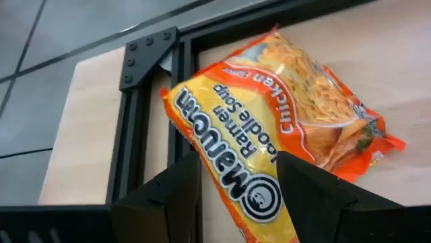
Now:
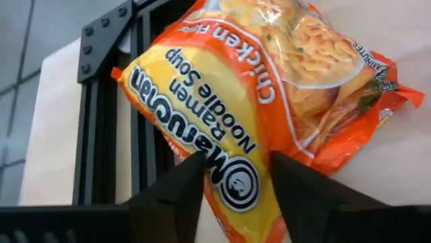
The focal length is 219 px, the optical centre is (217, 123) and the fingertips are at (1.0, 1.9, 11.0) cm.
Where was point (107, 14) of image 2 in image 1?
[152, 35]
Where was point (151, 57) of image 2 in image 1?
[199, 84]
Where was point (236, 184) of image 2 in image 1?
[256, 197]
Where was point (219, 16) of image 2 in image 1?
[258, 66]
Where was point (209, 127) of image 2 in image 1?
[240, 145]
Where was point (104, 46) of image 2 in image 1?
[147, 62]
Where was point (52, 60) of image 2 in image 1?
[87, 65]
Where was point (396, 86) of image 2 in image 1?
[384, 134]
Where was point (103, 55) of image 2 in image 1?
[146, 69]
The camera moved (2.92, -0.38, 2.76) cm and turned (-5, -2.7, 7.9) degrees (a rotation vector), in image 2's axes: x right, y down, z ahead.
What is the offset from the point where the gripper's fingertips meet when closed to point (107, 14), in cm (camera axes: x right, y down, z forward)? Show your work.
In image 1: (152, 35)
Lens distortion: small
Without the rotation = (152, 35) rotated by (5, 2.7, -7.9) degrees = (148, 23)
Disparity in x = 148 - 107 = 41 px
Pixels from centre = 148 - 217 = -69 px
Depth = (focal length * move right - pixels from centre * move ahead) / disparity = (219 * 2.92 - (-69) * 2.76) / 41 = (639.48 - (-190.44)) / 41 = 829.92 / 41 = 20.2 cm
Right of the camera ~ -10.3 cm
Down from the camera ~ -10.1 cm
Offset = (right, down, depth) - fingertips = (-10.3, -10.1, 20.2) - (1.0, 1.9, 11.0) = (-11.3, -12.0, 9.2) cm
If I closed now, would that point be between the fingertips? no
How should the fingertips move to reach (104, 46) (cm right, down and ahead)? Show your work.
In image 1: (147, 62)
Lens distortion: small
Without the rotation = (147, 62) rotated by (5, 2.7, -7.9) degrees = (147, 52)
Disparity in x = 147 - 104 = 43 px
Pixels from centre = 147 - 217 = -70 px
Depth = (focal length * move right - pixels from centre * move ahead) / disparity = (219 * 2.92 - (-70) * 2.76) / 43 = (639.48 - (-193.2)) / 43 = 832.68 / 43 = 19.4 cm
Right of the camera = (x - centre x) * depth / focal length = (104 - 217) * 19.4 / 219 = -10.0 cm
Down from the camera = (y - centre y) * depth / focal length = (46 - 123) * 19.4 / 219 = -6.8 cm
Offset = (right, down, depth) - fingertips = (-10.0, -6.8, 19.4) - (1.0, 1.9, 11.0) = (-11.0, -8.7, 8.4) cm
If I closed now, would that point be between the fingertips? no
